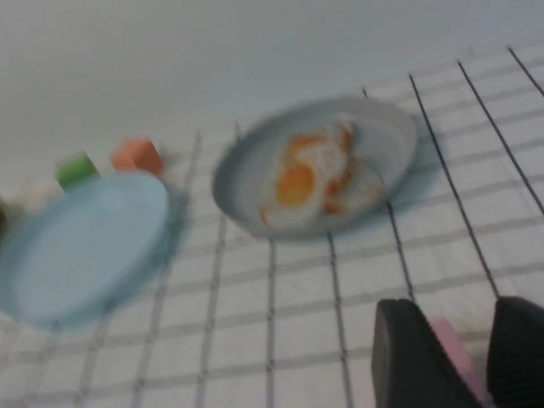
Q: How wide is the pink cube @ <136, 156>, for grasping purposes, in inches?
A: 2.0 inches.
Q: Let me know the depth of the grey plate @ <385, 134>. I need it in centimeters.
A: 47.6 centimeters.
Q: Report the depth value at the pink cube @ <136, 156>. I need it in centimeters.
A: 55.1 centimeters.
